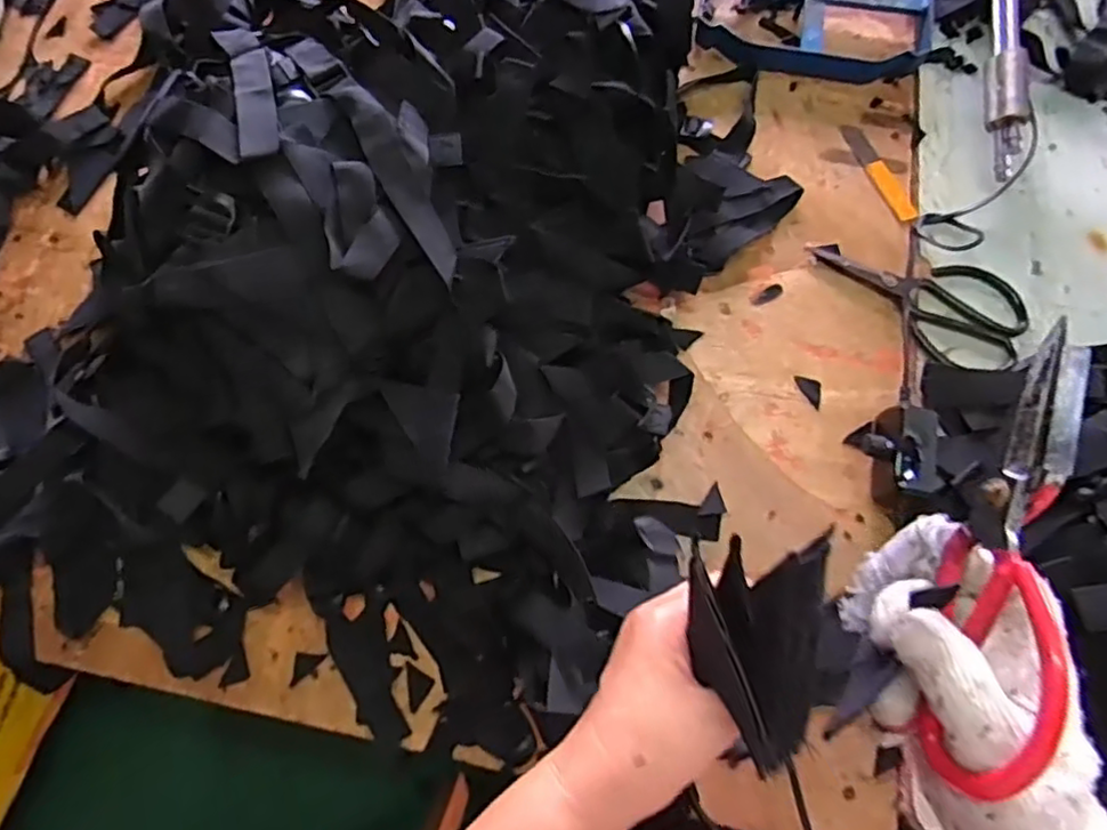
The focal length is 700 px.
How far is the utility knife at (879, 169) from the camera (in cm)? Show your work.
Opposite edges: (848, 125), (915, 222)
True size parallel to the image plane ≈ 10.9 cm
Size in pixels = sqrt((915 - 848)^2 + (222 - 125)^2) = 118 px
Distance from the camera = focal length * true size / size in pixels = 700 * 10.9 / 118 = 64.7 cm
